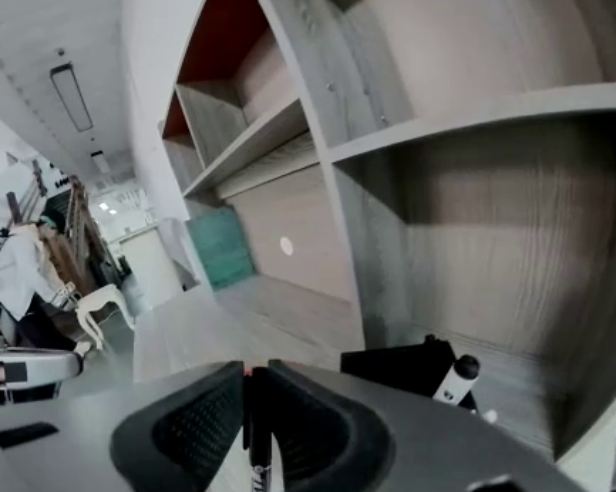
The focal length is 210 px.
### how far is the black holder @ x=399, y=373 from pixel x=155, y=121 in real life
about 158 centimeters

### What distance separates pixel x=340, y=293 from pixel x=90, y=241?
about 395 centimeters

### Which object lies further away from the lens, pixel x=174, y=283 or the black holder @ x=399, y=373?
pixel x=174, y=283

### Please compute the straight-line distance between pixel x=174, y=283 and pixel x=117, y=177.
about 321 centimeters

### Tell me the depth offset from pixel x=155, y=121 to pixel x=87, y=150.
about 117 centimeters

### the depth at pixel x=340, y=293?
about 45 centimeters

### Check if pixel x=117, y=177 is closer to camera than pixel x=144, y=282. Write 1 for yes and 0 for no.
0

